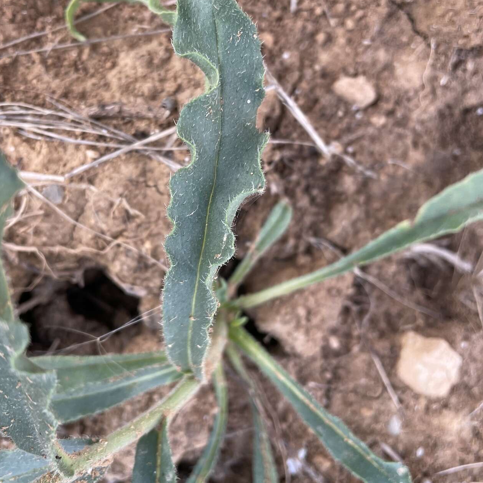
What is the depth value of the dark hole in ground at (76, 311)? Report lengths in mm. Roughly is fine. Just the number.
262
Say which is more distant from the camera: the small pebble at (428, 365) or the narrow elongated leaf at (210, 150).
small pebble
Teleop here, how wide is the small pebble at (428, 365) so I can set the jaws? Report lengths in mm. Roughly is fine. Just the number.
19
